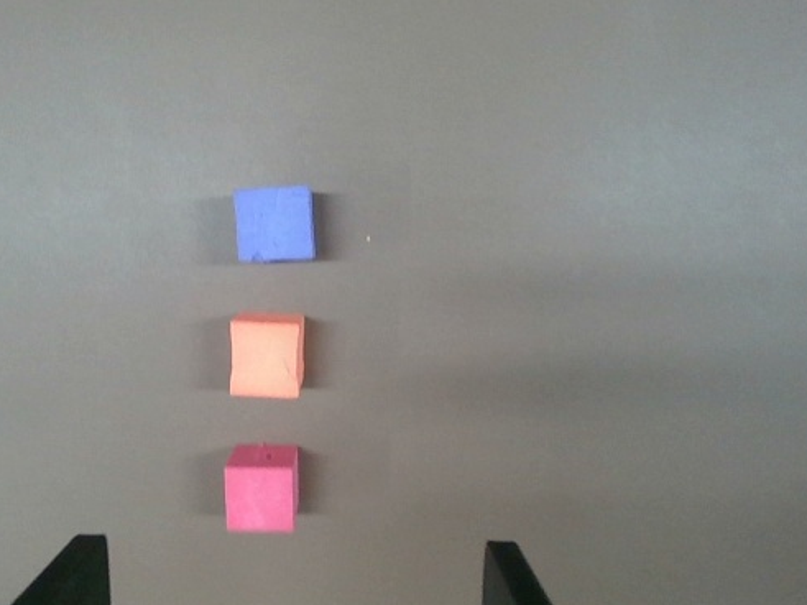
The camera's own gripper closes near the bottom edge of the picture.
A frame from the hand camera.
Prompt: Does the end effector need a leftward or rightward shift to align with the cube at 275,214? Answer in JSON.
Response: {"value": "left"}

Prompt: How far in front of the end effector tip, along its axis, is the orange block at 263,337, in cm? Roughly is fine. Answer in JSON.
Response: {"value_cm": 38}

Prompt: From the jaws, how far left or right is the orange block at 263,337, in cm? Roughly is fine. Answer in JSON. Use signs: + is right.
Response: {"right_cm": -5}

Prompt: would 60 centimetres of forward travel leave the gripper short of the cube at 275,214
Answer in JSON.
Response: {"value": false}

